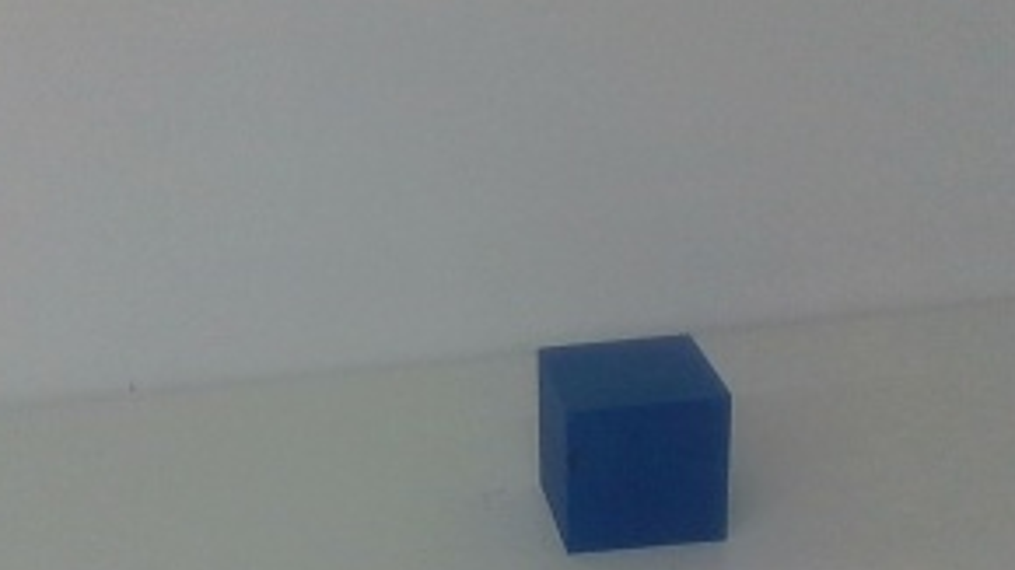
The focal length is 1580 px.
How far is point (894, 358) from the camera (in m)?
0.603
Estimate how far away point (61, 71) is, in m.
0.581
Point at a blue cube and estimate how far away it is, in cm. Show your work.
Pixel: (631, 393)
Opposite edges: (627, 340), (645, 542)
Size in pixels = sqrt((645 - 627)^2 + (542 - 340)^2) = 203 px
Real size ≈ 6.7 cm
Distance = focal length * real size / size in pixels = 1580 * 6.7 / 203 = 52.1 cm
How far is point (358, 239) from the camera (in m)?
0.616
